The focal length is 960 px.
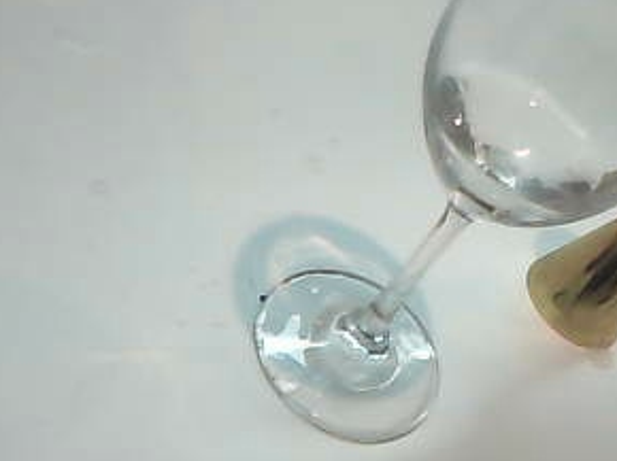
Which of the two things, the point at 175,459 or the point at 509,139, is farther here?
the point at 175,459

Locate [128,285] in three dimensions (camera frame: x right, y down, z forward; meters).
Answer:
(-0.061, 0.019, 0.346)

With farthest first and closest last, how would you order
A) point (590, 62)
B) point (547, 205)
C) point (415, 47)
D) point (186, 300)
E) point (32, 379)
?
1. point (415, 47)
2. point (186, 300)
3. point (32, 379)
4. point (547, 205)
5. point (590, 62)

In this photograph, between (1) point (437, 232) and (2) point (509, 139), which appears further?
(1) point (437, 232)

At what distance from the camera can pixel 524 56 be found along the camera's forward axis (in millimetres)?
230

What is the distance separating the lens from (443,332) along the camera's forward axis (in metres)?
0.393

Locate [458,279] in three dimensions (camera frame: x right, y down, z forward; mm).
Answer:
(65, 21, 418)

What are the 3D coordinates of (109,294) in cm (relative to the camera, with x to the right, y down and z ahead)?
(-6.6, 2.2, 34.0)

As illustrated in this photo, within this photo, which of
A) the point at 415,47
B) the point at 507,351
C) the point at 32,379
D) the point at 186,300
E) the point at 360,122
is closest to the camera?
the point at 32,379

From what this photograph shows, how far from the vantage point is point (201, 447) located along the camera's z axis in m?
0.317

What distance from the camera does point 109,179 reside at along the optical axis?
0.373 metres

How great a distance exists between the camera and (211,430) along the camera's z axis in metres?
0.322

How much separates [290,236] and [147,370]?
90mm

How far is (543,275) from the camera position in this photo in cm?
42.8

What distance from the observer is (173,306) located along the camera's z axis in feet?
1.139

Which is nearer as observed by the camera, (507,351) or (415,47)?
(507,351)

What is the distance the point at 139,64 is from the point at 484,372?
193mm

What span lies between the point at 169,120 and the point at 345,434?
0.151 m

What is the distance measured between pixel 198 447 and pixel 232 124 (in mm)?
155

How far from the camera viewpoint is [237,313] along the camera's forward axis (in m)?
0.356

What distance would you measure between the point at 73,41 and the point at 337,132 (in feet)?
0.385

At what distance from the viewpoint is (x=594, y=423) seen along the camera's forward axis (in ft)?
1.291

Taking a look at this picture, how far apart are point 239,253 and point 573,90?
0.178 metres
